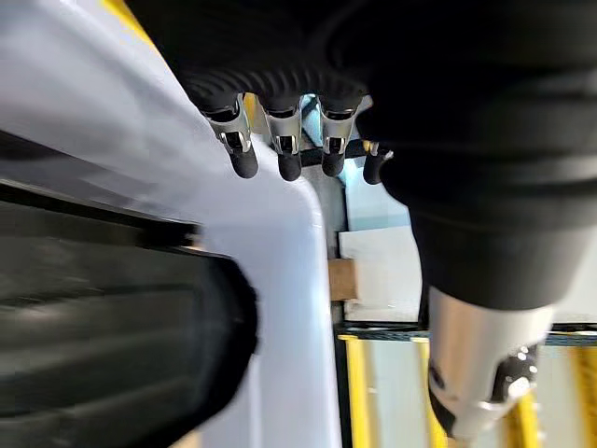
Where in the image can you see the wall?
[140,121]

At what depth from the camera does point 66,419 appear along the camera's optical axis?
0.114 meters

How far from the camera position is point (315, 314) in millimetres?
301

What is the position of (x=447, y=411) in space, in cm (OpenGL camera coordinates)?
(3.5, -4.1, -7.1)

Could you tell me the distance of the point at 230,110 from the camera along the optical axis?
0.118 meters

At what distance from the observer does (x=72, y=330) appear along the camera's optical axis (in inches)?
4.83

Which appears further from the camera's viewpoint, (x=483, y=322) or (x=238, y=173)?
(x=238, y=173)

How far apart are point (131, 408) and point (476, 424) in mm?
147

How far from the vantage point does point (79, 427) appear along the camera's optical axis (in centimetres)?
11.8

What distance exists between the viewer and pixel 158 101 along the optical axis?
15.5cm

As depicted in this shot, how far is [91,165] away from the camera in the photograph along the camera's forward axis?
194 mm

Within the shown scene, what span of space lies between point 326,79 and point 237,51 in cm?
2.3

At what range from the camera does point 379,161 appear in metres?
0.153

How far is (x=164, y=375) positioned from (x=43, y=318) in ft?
0.224

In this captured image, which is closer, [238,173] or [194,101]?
[194,101]

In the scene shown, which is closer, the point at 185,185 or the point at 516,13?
the point at 516,13

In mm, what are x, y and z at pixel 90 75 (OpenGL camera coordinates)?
(-99, 76, -134)

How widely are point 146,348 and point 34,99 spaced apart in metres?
0.133
